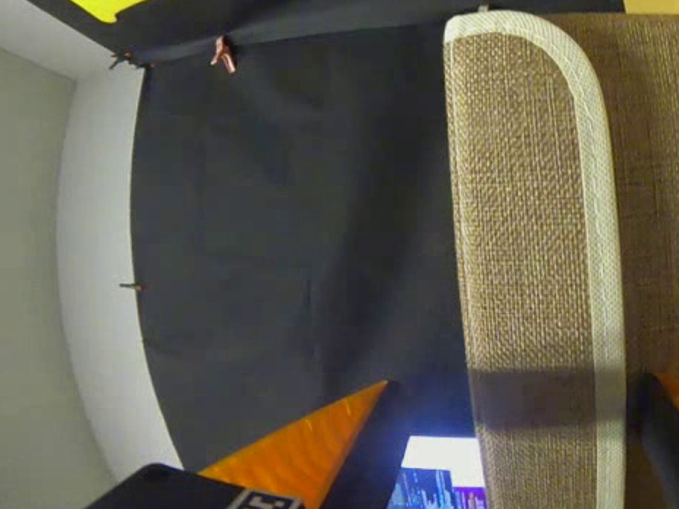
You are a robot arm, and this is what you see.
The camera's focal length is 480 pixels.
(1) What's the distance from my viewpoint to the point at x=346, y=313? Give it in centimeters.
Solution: 112.7 centimeters
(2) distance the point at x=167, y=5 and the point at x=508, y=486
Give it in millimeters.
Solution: 1391 millimeters
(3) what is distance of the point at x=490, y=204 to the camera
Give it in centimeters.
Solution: 12.5 centimeters
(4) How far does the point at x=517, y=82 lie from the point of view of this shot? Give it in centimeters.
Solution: 11.6 centimeters
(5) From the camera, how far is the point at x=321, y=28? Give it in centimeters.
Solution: 110.3 centimeters
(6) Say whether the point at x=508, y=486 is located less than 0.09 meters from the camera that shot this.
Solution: no
